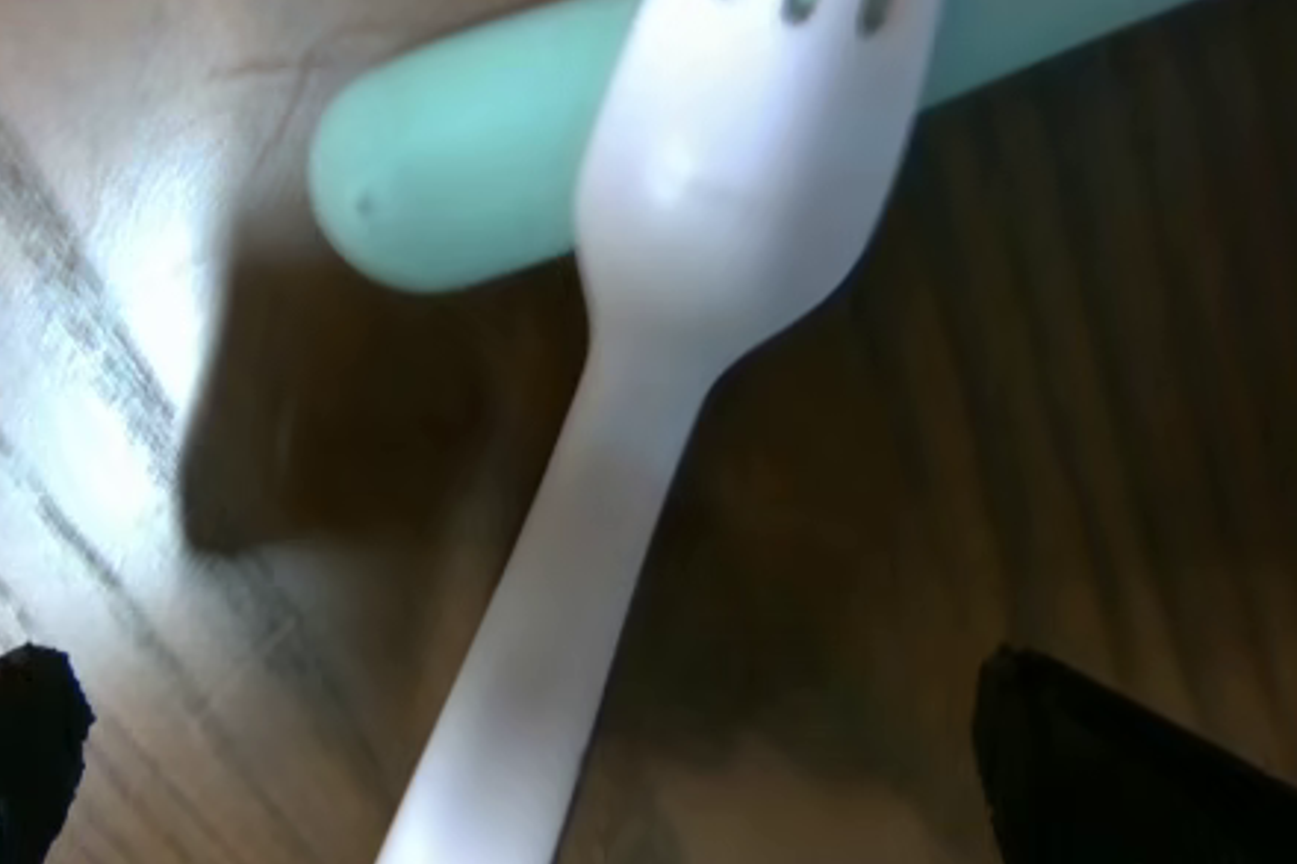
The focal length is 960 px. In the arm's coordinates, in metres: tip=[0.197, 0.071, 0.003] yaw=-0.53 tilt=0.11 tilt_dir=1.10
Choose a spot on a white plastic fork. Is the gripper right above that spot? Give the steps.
White plastic fork: at (756, 122)
Spot straight below the gripper: (511, 602)
Error right in the picture: about 0.020 m
Error up in the picture: about 0.056 m
Picture right, in the arm's axes = (cos(yaw), sin(yaw)) = (cos(-0.53), sin(-0.53)) = (0.863, -0.506)
Picture up, in the arm's axes = (-sin(yaw), cos(yaw)) = (0.506, 0.863)
Move = error right * picture right + error up * picture up = 0.020 * (0.863, -0.506) + 0.056 * (0.506, 0.863) = (0.046, 0.038) m
Goal = tip + move = (0.197, 0.071) + (0.046, 0.038) = (0.243, 0.109) m
Length of the move = sqrt(0.046^2 + 0.038^2) = 0.060 m
Lined up (within 0.02 m)? 0.060 >= 0.02, so no
